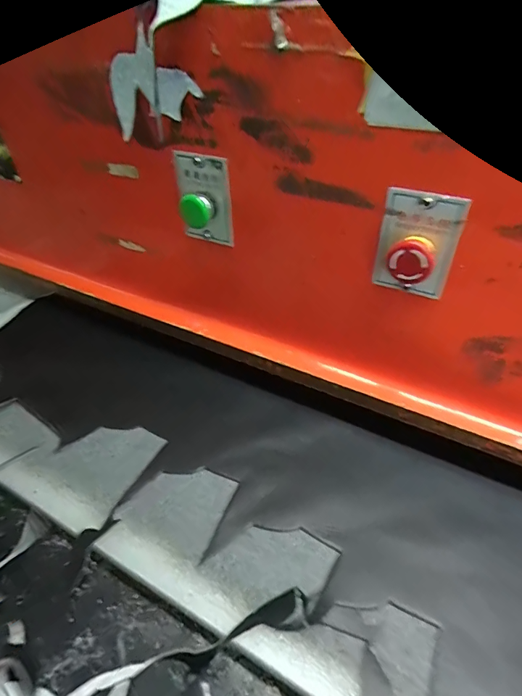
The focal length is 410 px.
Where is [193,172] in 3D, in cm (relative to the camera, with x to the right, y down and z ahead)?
(-6.6, -17.1, 40.0)

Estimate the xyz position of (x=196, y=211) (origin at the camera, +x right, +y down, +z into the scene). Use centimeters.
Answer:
(-6.4, -13.4, 40.2)

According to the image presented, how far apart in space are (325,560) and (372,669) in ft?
0.29

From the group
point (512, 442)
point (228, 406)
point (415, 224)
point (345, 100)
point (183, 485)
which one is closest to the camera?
point (345, 100)

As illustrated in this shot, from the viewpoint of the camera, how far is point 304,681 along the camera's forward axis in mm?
326

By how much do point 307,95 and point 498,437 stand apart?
35.4 centimetres

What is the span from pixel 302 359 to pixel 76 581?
324 mm

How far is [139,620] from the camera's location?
389 millimetres

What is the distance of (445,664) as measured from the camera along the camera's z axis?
1.091 feet

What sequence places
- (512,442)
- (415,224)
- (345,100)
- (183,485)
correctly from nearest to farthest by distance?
(345,100), (415,224), (512,442), (183,485)

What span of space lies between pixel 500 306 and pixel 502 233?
0.213 feet

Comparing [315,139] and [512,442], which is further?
[512,442]

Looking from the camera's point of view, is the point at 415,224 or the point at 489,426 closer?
the point at 415,224

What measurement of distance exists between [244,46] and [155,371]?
381 mm

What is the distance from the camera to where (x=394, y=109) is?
286 millimetres

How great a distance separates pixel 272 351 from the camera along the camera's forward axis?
1.640 feet

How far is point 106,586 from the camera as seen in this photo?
409 mm

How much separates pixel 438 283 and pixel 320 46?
0.663 feet

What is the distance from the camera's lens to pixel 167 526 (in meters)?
0.42

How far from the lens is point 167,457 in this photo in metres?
0.47

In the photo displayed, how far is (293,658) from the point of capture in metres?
0.34

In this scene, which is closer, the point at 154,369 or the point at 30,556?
the point at 30,556

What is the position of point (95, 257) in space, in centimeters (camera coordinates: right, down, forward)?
(-30.9, -17.0, 76.3)
